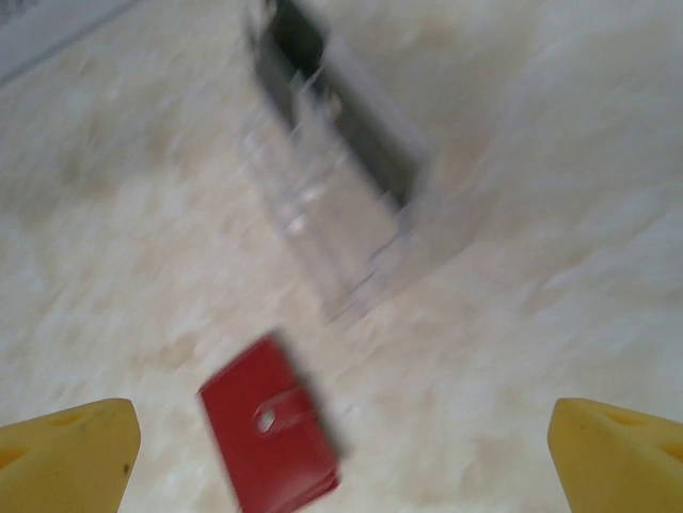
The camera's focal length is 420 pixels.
The off-center distance of the silver snap at pixel (267, 419) from the gripper centerline is 2 inches to the left.
Measured from the fingertips, the red card holder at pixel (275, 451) is 8 inches away.
Along the gripper's pointing direction, the silver snap at pixel (267, 419) lies ahead of the fingertips by 5 inches.
